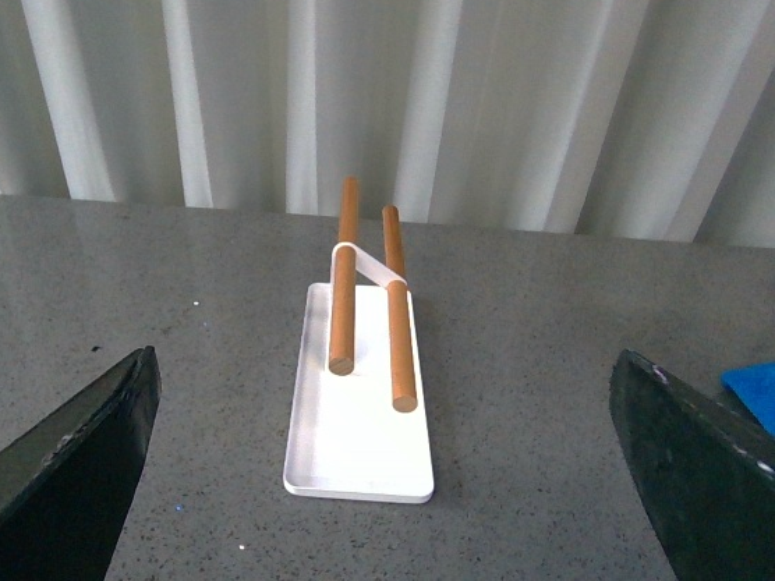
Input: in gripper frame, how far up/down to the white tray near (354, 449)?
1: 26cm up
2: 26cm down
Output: 2: 26cm down
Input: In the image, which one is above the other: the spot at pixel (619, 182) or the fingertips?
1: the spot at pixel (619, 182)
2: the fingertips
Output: 1: the spot at pixel (619, 182)
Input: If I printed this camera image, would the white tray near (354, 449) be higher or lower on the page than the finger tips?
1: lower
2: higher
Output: 1: lower
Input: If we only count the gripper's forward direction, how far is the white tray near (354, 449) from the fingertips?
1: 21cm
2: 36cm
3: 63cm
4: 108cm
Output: 1: 21cm
